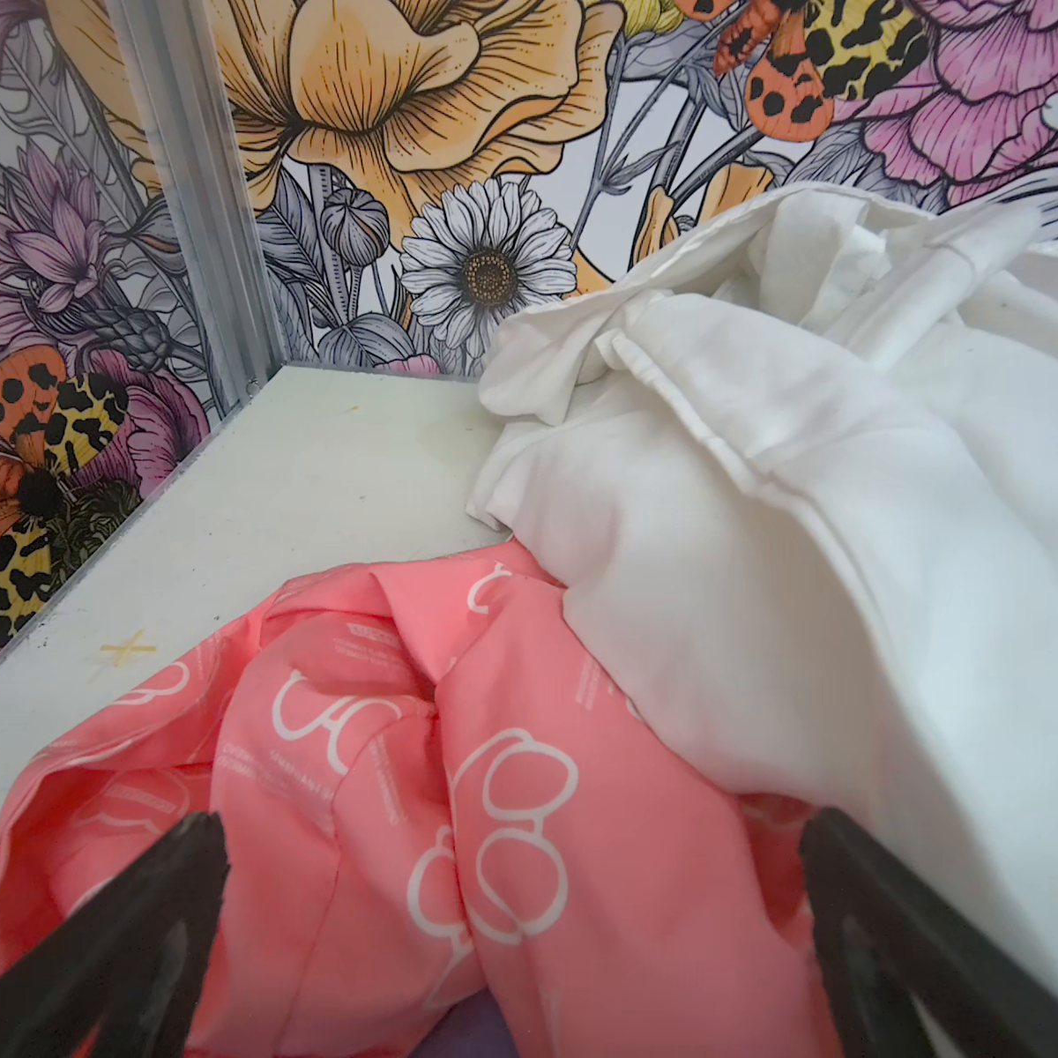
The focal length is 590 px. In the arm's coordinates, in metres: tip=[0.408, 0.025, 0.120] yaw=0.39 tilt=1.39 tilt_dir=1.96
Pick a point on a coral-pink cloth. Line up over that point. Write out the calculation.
Coral-pink cloth: at (423, 778)
Where the gripper would land: (509, 940)
Offset right in the image ~ -0.021 m
Offset up in the image ~ 0.033 m
Image right, in the arm's axes = (cos(yaw), sin(yaw)) = (cos(0.39), sin(0.39)) = (0.925, 0.380)
Image up, in the arm's axes = (-sin(yaw), cos(yaw)) = (-0.380, 0.925)
Move = offset right * image right + offset up * image up = -0.021 * (0.925, 0.380) + 0.033 * (-0.380, 0.925) = (-0.032, 0.023) m
Target = tip + move = (0.408, 0.025) + (-0.032, 0.023) = (0.376, 0.048) m
Length of the move = sqrt((-0.032)**2 + 0.023**2) = 0.039 m
Lined up before moving (within 0.02 m)? 0.039 >= 0.02, so no
